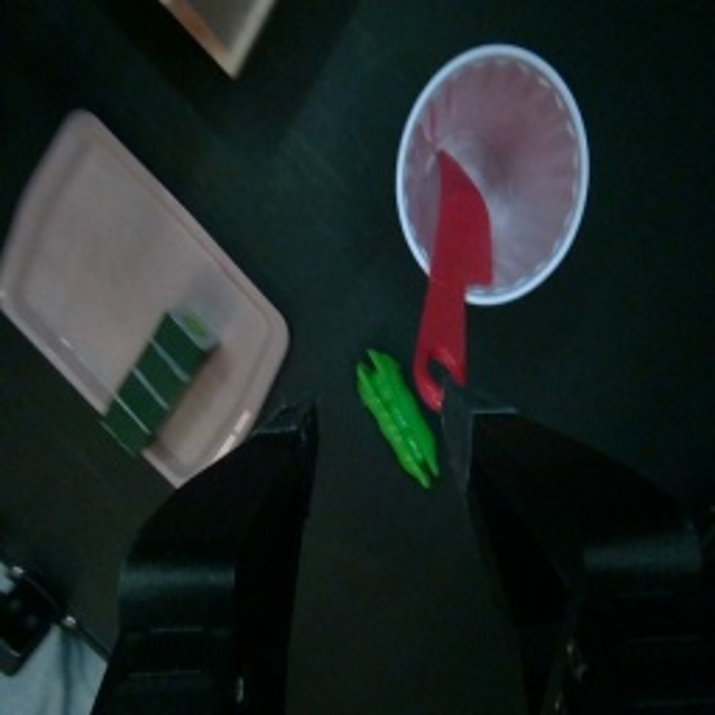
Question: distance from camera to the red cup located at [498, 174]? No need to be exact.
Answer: The scene depth at the red cup located at [498, 174] is 335 mm.

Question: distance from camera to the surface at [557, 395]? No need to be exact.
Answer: The scene depth at the surface at [557, 395] is 358 mm.

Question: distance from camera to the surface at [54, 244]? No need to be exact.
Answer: The scene depth at the surface at [54, 244] is 373 mm.

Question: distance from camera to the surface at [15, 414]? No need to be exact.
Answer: The scene depth at the surface at [15, 414] is 398 mm.

